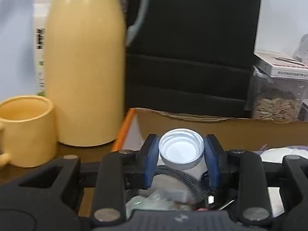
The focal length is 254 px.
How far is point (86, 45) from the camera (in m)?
0.34
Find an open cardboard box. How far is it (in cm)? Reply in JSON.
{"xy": [228, 130], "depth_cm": 38.5}
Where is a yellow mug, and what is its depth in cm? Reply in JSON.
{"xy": [21, 132], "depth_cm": 27.8}
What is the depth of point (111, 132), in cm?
39.3
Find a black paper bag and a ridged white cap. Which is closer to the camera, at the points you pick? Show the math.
Black paper bag: at (194, 35), depth ~ 47.1 cm
Ridged white cap: at (181, 148), depth ~ 14.2 cm
Comparison: 14.2 < 47.1
Closer to the camera: ridged white cap
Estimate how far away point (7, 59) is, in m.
0.62
